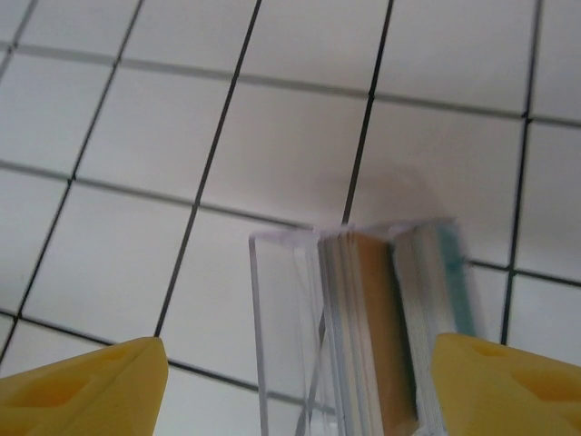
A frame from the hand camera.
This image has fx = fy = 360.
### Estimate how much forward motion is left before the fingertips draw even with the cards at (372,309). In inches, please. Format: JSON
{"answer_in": 2.1}

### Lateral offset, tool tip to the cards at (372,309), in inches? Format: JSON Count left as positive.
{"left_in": -1.3}

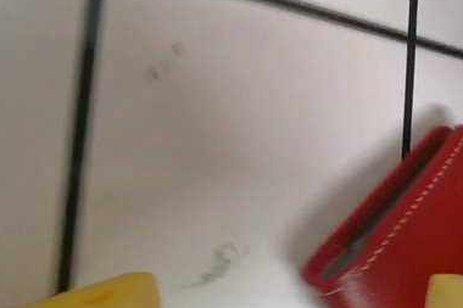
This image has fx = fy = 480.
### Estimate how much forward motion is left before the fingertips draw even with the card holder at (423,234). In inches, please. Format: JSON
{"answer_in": 1.6}

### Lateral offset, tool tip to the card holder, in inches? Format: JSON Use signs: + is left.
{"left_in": -1.5}

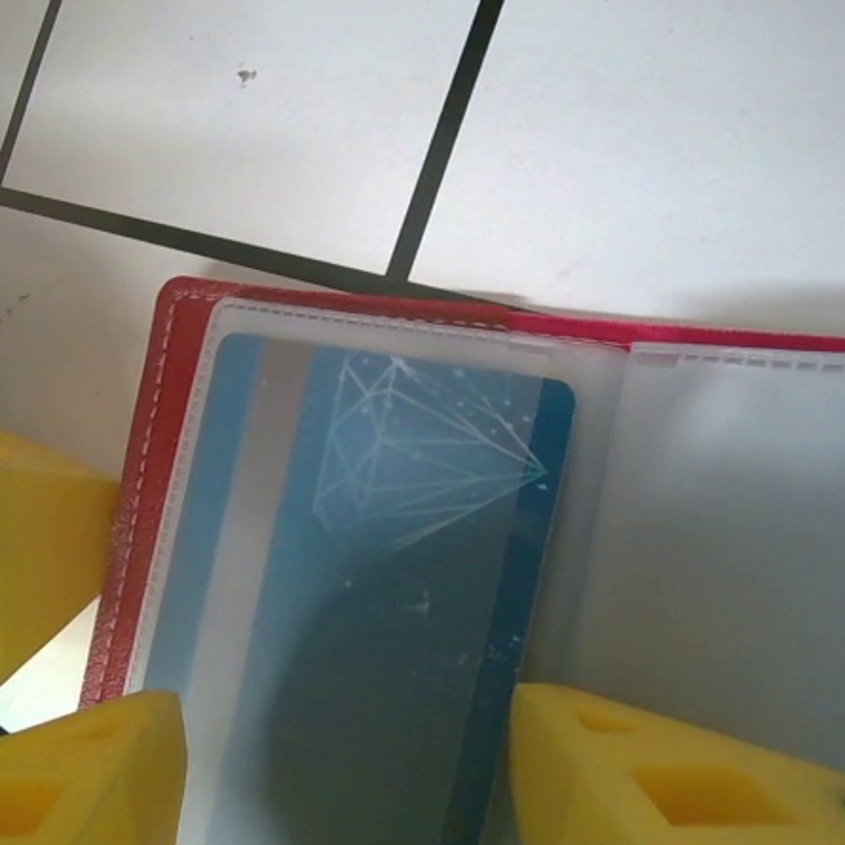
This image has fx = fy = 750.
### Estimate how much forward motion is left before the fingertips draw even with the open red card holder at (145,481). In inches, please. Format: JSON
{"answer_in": 1.5}

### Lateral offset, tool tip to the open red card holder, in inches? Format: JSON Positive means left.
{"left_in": 1.3}

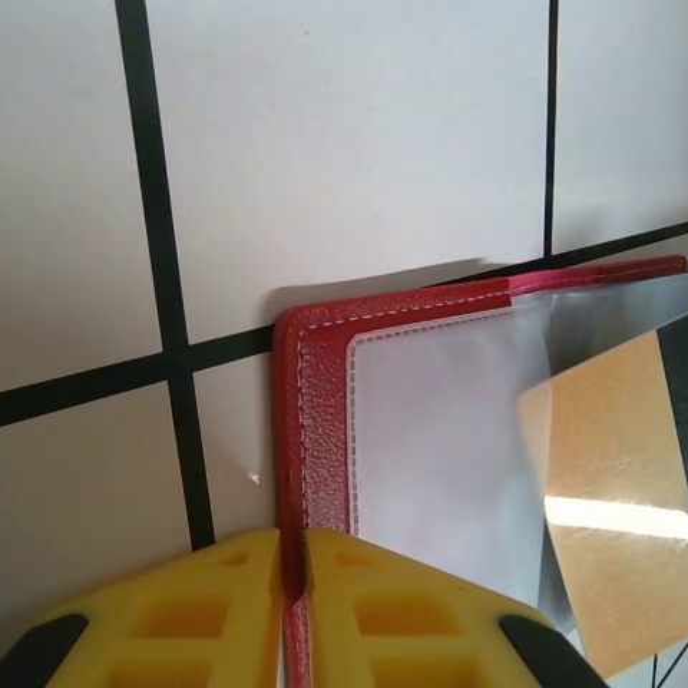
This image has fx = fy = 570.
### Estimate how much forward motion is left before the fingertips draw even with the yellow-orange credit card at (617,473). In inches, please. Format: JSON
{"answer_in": 1.4}

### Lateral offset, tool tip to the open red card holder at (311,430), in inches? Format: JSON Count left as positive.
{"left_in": -0.1}

